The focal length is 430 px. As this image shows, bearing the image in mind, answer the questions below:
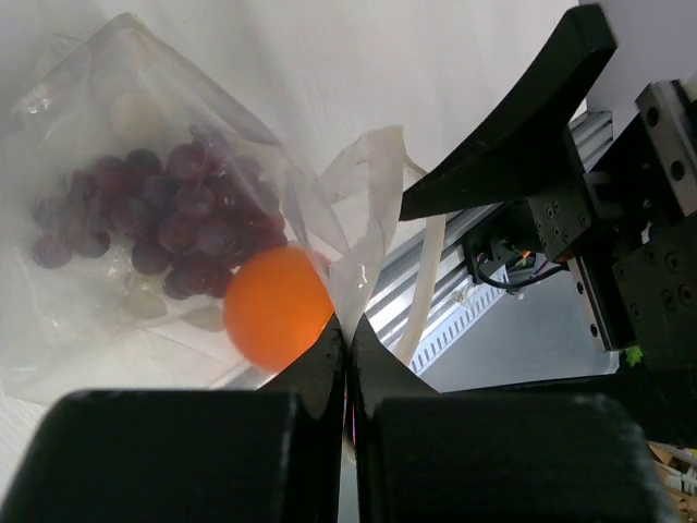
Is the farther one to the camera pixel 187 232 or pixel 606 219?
pixel 187 232

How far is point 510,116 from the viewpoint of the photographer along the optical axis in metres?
0.174

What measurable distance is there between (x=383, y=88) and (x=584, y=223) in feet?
0.884

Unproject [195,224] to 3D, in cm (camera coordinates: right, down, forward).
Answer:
(-10.4, -2.6, 28.0)

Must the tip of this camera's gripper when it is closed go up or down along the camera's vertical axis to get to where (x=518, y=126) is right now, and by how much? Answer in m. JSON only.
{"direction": "up", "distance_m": 0.073}

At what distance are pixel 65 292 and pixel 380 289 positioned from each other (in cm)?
26.9

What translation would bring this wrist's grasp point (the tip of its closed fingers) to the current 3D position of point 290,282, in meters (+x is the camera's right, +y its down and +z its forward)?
(-0.032, -0.008, 0.085)

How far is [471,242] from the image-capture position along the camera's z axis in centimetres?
50.0

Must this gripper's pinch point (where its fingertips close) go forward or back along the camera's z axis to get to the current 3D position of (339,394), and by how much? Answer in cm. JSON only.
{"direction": "back", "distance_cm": 7.2}

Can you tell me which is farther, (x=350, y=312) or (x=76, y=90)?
(x=76, y=90)

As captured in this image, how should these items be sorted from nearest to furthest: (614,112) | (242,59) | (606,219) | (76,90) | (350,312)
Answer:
(350,312) < (606,219) < (76,90) < (242,59) < (614,112)

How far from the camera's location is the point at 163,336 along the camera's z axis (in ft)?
1.002

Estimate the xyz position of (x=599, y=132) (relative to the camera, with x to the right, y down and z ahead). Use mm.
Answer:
(393, -211, 671)

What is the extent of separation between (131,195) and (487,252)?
1.294 feet

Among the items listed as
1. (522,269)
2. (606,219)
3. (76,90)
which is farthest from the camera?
(522,269)

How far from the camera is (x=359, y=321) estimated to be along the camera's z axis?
0.130 metres

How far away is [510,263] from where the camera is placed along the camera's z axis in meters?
0.563

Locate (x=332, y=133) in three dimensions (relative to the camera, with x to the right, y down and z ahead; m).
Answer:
(-0.017, -0.114, 0.369)

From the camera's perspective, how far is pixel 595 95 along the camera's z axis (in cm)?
68.2

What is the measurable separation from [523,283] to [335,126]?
13.97 inches

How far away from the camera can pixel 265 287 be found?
237mm

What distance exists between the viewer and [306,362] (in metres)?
0.097

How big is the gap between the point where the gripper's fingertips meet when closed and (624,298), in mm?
112

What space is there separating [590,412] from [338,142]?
1.188 feet

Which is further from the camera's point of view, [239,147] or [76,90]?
[239,147]

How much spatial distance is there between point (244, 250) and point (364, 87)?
7.60 inches

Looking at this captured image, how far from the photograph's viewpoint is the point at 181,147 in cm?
28.3
